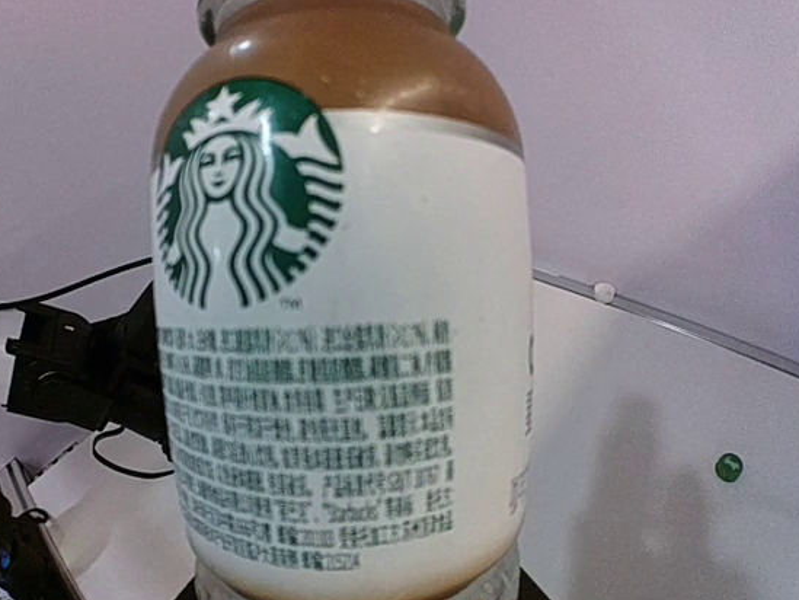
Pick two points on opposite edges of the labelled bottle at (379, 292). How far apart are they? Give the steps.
Real span: about 4.4 cm
Edge pixels: (154, 292), (530, 292)
Span in pixels = 530 - 154 = 376 px
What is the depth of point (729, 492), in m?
0.374
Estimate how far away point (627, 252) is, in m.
0.593
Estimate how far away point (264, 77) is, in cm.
4.7
